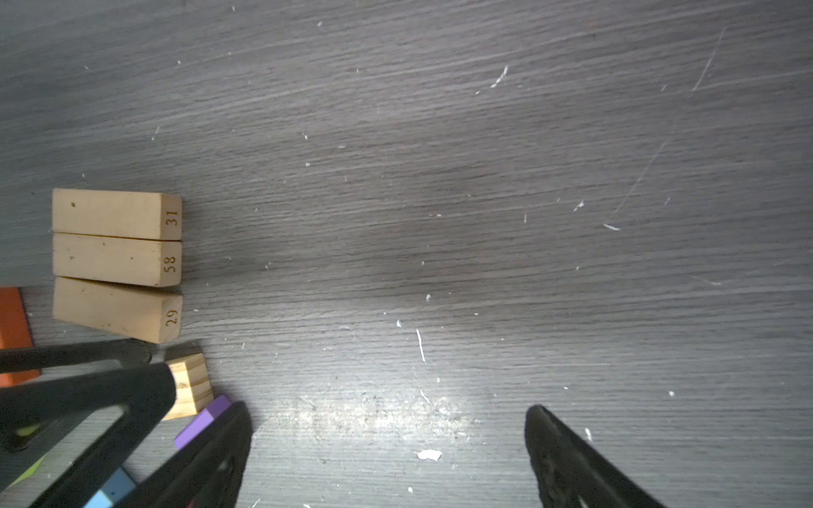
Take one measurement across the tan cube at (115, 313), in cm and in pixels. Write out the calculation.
Real span ≈ 2.7 cm
Edges: (113, 333), (120, 285)
Apparent span = √((120 − 113)² + (333 − 285)²) = 49 px
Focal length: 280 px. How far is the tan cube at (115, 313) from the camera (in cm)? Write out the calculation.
Distance = focal length × real span ÷ apparent span = 280 × 2.7 ÷ 49 = 15.4 cm
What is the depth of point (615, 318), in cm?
13.9
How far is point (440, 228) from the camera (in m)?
0.150
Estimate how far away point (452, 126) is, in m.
0.148
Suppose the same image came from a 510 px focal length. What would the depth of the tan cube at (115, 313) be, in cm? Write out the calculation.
Distance = focal length × real span ÷ apparent span = 510 × 2.7 ÷ 49 = 28.1 cm
